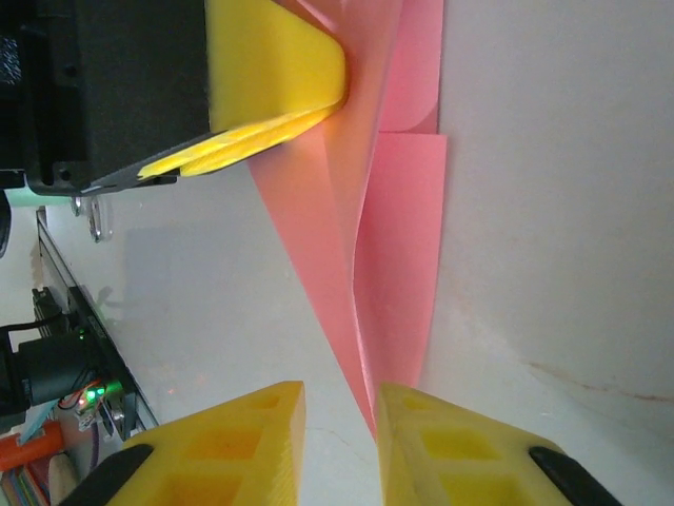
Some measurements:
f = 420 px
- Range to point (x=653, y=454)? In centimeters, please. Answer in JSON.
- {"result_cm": 8.4}
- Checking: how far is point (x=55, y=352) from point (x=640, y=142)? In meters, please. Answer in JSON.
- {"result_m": 0.463}
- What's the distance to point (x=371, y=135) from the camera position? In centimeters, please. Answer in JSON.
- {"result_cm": 12.4}
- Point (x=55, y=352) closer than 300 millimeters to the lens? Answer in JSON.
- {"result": false}
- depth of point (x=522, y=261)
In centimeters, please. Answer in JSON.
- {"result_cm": 9.8}
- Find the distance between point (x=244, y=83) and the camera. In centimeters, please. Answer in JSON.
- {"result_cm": 9.3}
